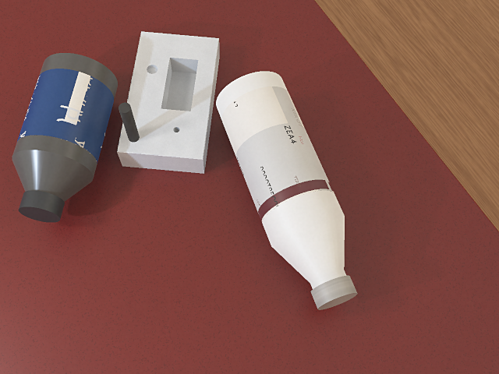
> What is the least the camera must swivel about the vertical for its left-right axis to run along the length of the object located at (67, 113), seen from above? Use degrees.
83
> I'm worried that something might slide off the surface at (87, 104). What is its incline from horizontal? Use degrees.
42
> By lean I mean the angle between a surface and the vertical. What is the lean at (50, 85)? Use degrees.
72
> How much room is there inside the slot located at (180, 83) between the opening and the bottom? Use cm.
2
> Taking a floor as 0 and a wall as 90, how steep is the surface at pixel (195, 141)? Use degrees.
0
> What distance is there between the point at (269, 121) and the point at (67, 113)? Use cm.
15
